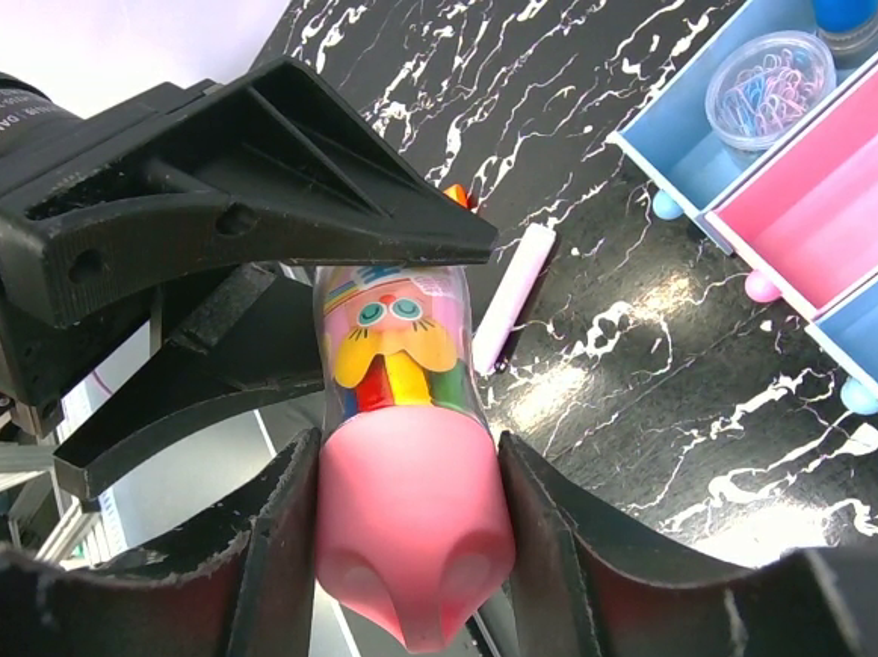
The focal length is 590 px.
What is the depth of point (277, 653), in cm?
8.5
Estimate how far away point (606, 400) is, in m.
0.408
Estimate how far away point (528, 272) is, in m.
0.437
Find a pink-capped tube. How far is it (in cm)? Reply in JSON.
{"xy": [414, 542], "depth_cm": 10.8}
